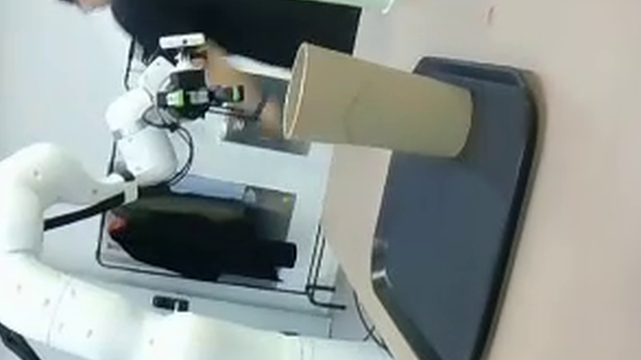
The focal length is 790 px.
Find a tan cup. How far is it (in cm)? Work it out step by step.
Position in the image: (352, 101)
Endpoints: (370, 144), (388, 69)
Size in the image = √((388 - 370)² + (144 - 69)²) = 77 px
Real size ≈ 6.6 cm
Distance from the camera = focal length × real size / size in the image = 790 × 6.6 / 77 = 67.7 cm
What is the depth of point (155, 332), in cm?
107.8
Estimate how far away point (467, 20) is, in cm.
75.1
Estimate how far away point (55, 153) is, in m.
1.262
